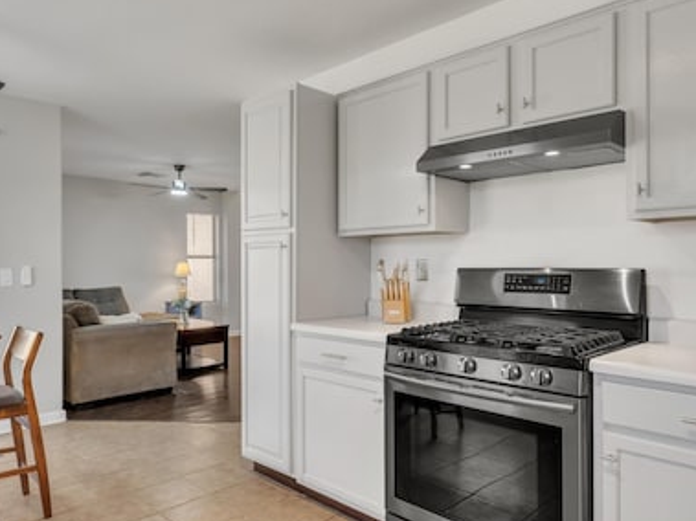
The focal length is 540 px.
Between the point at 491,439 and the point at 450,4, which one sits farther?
the point at 450,4

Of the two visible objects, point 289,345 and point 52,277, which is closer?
point 289,345

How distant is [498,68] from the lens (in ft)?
7.88

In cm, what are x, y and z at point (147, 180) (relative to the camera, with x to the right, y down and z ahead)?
(-288, -114, 740)

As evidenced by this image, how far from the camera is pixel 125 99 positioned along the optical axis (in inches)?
154

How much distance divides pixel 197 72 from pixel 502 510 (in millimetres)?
2971

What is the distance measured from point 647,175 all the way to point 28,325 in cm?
396

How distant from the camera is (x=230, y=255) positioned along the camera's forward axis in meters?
8.72

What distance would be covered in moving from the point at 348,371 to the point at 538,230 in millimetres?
1101

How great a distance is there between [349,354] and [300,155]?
1086 mm

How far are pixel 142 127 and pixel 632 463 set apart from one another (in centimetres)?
443

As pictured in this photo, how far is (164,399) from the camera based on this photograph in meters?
4.68

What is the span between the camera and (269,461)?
2.94 metres

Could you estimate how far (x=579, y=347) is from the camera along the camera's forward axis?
74.7 inches

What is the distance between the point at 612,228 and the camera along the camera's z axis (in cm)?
239

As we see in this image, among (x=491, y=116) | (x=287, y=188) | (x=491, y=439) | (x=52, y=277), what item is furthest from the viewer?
(x=52, y=277)

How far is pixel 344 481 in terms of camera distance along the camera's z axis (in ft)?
8.39

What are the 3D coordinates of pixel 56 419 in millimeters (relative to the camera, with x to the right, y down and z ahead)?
(-2257, 1226, 3900)

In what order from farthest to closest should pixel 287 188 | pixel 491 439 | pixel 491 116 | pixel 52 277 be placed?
1. pixel 52 277
2. pixel 287 188
3. pixel 491 116
4. pixel 491 439

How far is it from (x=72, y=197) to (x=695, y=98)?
6976mm

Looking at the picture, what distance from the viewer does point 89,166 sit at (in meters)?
6.31

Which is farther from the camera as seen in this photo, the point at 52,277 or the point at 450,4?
the point at 52,277

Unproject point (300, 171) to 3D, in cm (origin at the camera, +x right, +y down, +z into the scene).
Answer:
(-27, -47, 284)
